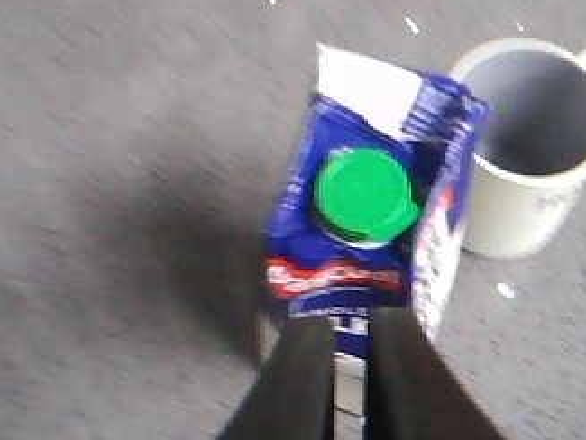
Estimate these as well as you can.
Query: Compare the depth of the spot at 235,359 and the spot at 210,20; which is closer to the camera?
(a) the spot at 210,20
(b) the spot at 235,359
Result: b
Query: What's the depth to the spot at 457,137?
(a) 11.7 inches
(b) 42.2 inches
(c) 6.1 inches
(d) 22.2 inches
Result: a
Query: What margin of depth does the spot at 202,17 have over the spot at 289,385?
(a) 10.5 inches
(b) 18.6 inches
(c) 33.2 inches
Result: b
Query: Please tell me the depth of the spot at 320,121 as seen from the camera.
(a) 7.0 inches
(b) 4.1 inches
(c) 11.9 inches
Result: c
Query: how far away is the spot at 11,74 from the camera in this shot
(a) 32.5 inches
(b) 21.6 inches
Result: b
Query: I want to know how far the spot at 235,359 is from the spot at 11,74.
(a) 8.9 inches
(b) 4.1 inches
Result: a
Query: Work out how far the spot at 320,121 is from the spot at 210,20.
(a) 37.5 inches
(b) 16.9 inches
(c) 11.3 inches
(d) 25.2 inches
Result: c
